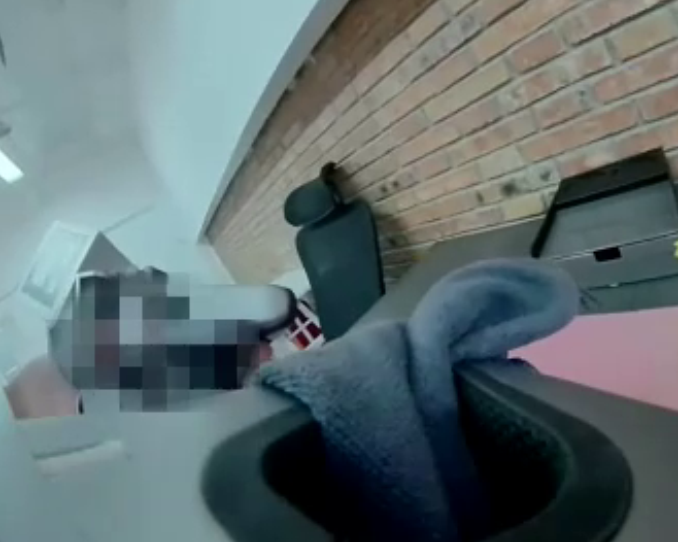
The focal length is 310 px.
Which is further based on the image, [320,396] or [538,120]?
[538,120]

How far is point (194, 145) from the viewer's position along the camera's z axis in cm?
176.6

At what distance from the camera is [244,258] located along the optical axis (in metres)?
2.986

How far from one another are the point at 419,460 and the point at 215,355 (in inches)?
5.52

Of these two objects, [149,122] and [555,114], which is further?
[149,122]

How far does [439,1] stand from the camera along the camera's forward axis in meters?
0.459

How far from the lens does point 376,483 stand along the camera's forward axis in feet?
0.296

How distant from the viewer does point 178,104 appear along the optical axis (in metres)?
1.644

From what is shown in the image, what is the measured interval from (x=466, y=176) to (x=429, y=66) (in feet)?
0.905

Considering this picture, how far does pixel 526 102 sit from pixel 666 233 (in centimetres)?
38.4

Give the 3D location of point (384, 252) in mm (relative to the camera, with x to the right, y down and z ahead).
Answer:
(164, -66, 1151)

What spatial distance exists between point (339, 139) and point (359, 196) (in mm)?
211

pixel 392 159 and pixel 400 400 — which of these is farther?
pixel 392 159

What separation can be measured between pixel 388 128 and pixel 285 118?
1.759 feet

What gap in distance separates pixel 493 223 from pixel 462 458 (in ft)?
2.348

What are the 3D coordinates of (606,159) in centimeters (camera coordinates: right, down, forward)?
(48.1, -18.9, 40.6)

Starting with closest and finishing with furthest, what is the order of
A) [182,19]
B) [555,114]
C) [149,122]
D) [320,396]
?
1. [320,396]
2. [555,114]
3. [182,19]
4. [149,122]

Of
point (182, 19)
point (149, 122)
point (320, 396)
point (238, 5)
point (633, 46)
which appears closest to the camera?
point (320, 396)

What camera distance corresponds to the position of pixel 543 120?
460 millimetres

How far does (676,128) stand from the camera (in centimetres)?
27.8

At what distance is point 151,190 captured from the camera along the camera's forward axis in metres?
3.715

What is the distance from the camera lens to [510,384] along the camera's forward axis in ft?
0.273

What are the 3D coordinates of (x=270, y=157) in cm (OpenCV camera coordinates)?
(-33.1, -51.1, 141.6)
